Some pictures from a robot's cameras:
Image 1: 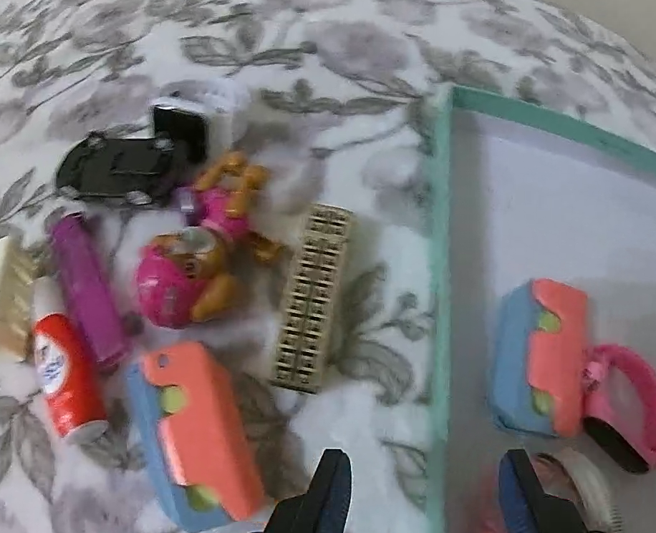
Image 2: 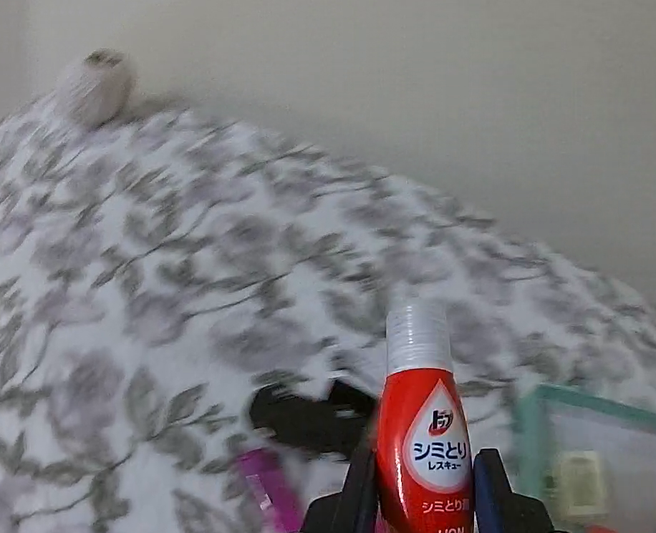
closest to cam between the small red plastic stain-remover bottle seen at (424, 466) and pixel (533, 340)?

the small red plastic stain-remover bottle seen at (424, 466)

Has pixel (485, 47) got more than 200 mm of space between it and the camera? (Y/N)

Y

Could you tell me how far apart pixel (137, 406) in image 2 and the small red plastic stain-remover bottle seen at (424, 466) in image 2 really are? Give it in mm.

about 229 mm

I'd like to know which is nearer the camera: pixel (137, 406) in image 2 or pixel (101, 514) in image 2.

pixel (101, 514) in image 2

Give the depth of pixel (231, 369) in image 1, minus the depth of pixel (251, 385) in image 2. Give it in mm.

-114 mm

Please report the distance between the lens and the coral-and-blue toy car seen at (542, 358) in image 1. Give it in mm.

about 165 mm

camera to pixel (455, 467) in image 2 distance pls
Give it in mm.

about 101 mm

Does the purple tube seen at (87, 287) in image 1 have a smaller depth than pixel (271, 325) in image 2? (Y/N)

Y

